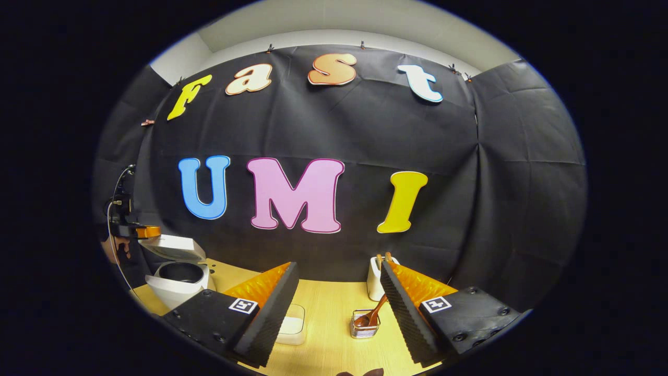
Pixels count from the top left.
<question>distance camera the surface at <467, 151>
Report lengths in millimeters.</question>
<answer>590 millimeters</answer>
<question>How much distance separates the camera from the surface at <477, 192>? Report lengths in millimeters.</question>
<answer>583 millimeters</answer>
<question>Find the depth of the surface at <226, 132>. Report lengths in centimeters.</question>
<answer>51.6 centimeters</answer>
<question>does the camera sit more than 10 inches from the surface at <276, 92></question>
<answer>yep</answer>
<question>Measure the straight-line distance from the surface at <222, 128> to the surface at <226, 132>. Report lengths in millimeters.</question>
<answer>37 millimeters</answer>
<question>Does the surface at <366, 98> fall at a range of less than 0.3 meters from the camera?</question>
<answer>nope</answer>
